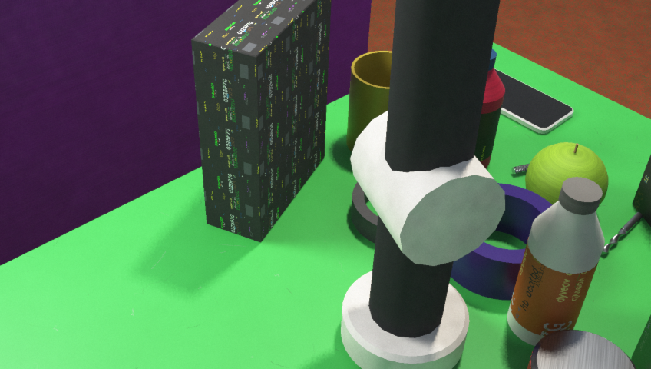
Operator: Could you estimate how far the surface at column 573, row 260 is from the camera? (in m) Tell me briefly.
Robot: Depth: 0.61 m.
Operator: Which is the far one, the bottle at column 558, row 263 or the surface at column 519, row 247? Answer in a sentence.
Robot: That's the surface at column 519, row 247.
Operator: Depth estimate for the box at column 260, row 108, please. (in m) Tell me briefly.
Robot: Around 0.67 m.
